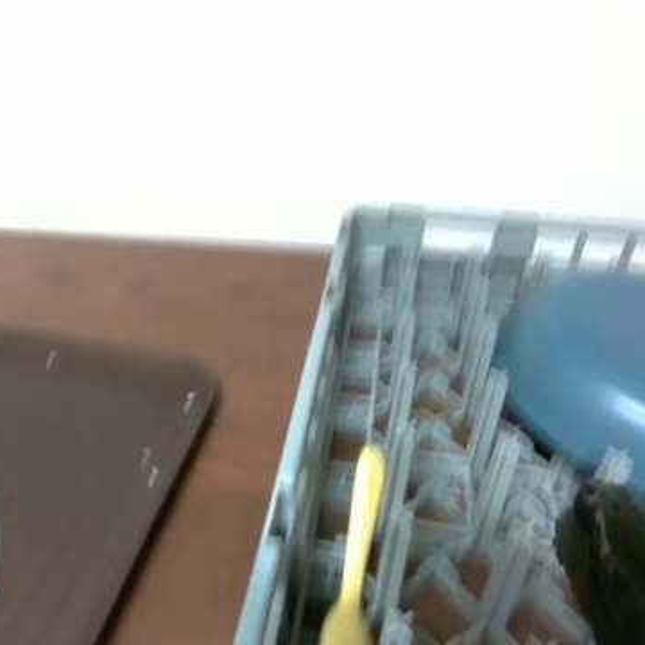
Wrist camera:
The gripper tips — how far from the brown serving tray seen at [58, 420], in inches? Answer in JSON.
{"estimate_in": 15.0}
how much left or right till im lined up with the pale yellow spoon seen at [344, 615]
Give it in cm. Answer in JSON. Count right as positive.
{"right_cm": 3.6}
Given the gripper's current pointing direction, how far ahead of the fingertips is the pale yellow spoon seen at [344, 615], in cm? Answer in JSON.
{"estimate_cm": 12.7}
